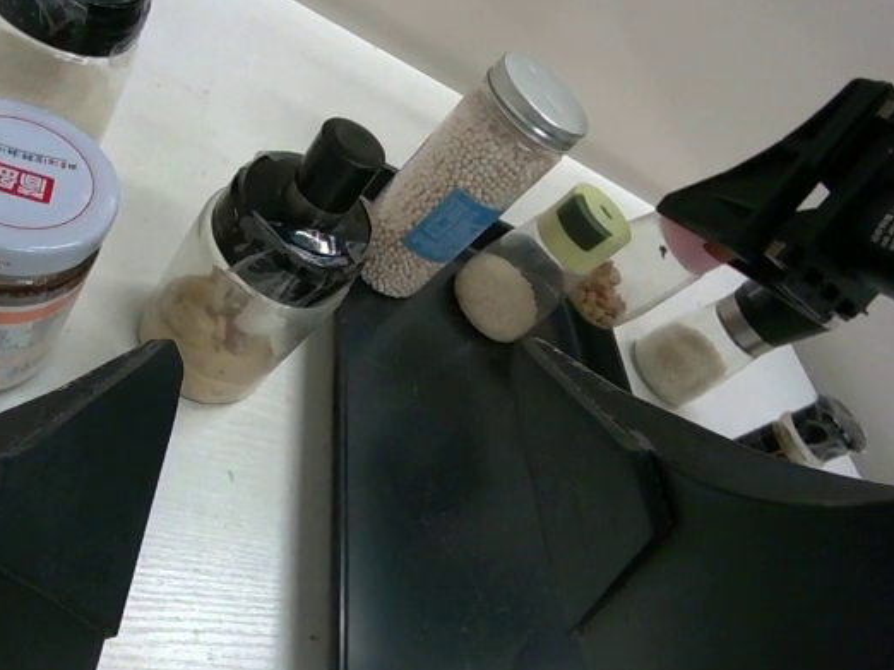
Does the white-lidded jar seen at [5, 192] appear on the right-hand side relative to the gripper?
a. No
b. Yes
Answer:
a
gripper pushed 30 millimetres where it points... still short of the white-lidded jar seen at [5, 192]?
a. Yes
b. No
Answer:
a
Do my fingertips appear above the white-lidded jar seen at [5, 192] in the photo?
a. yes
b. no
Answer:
b
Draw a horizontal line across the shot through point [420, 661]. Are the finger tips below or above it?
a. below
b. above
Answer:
b
